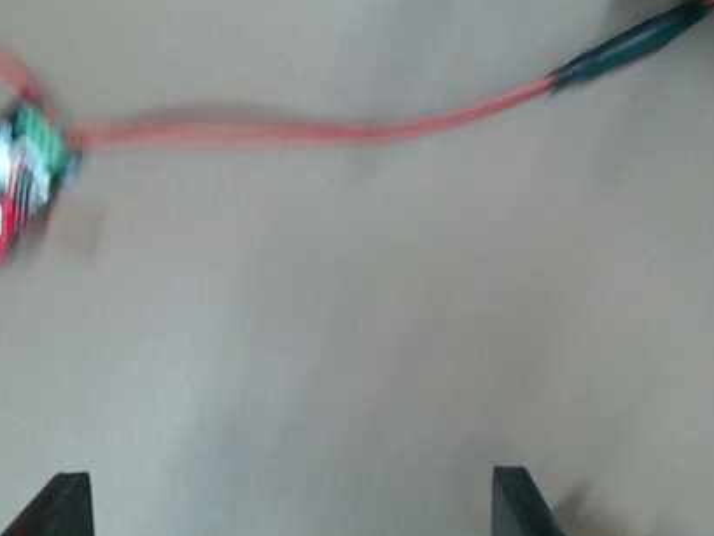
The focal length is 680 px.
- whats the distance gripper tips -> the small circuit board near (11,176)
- 17.9 centimetres
